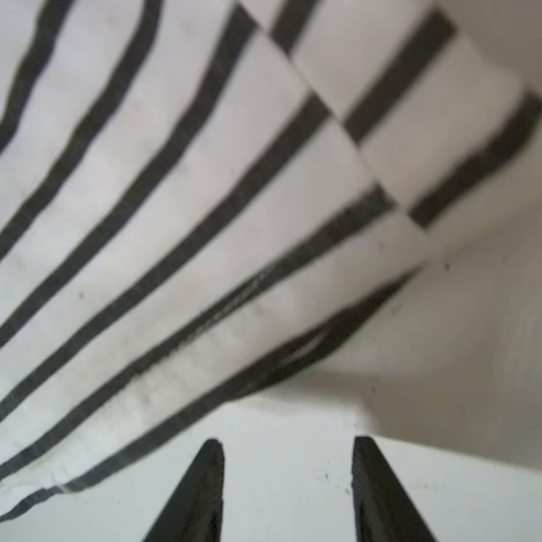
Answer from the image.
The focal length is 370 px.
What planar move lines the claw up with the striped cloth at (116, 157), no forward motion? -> 3.8 cm left / 6.7 cm up
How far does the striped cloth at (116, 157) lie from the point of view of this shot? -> approx. 8.4 cm
